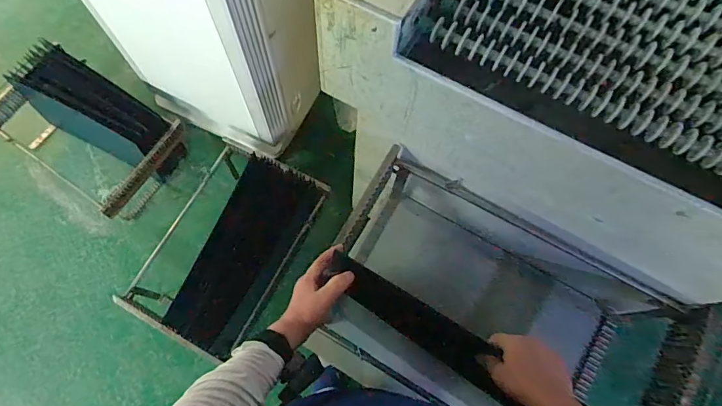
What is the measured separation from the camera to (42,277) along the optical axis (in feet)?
5.111

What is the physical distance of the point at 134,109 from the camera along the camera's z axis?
153.3 centimetres

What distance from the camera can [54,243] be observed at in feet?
5.267

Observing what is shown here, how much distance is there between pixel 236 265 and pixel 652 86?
121.9cm

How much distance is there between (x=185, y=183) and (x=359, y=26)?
1.302 metres

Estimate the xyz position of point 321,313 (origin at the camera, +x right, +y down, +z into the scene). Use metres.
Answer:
(-0.059, 0.160, 0.607)

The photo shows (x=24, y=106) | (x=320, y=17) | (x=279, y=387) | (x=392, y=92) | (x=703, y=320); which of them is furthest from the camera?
(x=24, y=106)

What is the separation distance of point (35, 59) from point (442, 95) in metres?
1.761

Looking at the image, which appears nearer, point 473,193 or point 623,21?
point 623,21

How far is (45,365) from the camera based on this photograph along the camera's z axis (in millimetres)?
1448

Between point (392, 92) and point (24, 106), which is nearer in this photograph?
point (392, 92)

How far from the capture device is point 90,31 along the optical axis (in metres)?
2.008

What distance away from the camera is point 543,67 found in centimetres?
71.5

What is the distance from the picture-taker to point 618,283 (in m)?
0.920

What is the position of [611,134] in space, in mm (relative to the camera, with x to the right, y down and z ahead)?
(380, -104, 712)

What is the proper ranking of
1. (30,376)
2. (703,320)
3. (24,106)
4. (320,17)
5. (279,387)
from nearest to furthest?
(279,387) < (320,17) < (703,320) < (30,376) < (24,106)

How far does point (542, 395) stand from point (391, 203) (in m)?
0.640

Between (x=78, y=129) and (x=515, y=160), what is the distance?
73.20 inches

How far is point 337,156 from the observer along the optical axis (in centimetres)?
179.0

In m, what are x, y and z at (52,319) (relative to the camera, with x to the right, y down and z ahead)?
(-1.182, 0.445, 1.496)

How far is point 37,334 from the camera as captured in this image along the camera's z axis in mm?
1482

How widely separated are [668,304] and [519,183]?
0.382 m

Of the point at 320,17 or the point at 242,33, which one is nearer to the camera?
the point at 320,17
